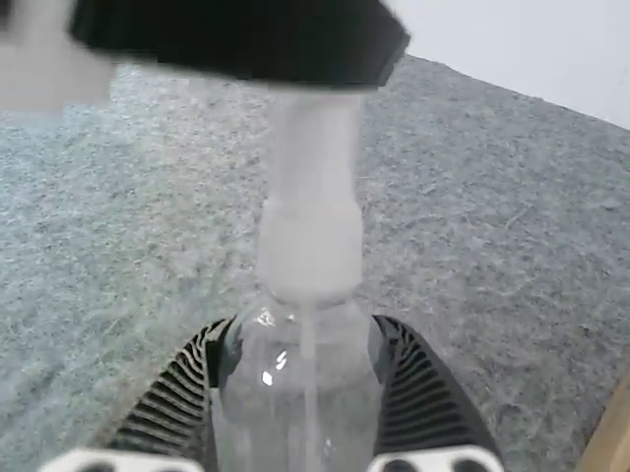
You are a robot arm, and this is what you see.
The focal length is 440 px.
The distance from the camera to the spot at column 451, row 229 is 27 centimeters.
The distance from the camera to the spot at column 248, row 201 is 29 centimeters.
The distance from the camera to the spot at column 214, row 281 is 25 centimeters.
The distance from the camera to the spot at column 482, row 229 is 27 centimeters.
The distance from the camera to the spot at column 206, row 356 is 11 centimeters.
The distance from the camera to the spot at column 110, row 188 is 30 centimeters.
